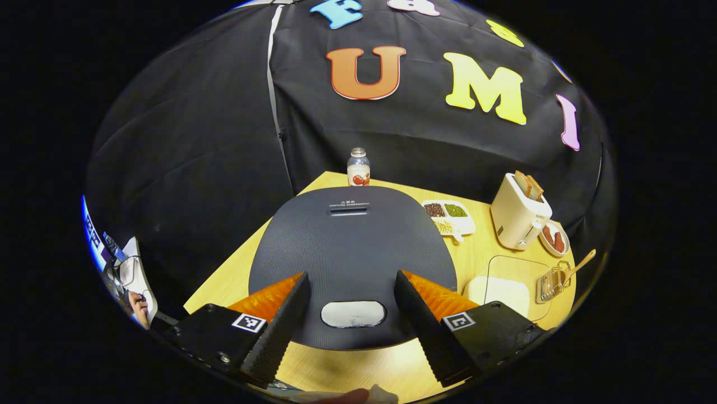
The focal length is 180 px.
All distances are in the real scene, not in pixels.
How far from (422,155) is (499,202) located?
33.5 centimetres

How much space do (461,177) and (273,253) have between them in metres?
0.666

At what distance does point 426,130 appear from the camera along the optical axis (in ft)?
1.808

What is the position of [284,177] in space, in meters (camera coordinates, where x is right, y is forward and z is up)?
(-0.386, 0.892, 0.153)

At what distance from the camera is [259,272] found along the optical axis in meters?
0.145

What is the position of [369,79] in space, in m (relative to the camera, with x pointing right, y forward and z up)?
(0.049, 0.525, 0.526)

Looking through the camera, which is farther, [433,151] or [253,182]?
[253,182]

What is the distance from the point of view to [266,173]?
798mm

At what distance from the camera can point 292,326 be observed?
0.277ft

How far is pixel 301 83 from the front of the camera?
0.586 m

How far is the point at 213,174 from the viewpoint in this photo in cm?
56.3

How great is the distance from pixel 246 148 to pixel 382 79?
2.137 ft

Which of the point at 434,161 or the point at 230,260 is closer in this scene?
the point at 230,260

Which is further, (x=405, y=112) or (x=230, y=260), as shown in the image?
(x=405, y=112)

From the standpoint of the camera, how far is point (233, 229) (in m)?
0.719

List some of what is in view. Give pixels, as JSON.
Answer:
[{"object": "button", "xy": [353, 313]}, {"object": "rice cooker", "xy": [350, 247]}]

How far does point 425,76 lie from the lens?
44.5 cm

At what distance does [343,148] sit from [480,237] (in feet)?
1.982
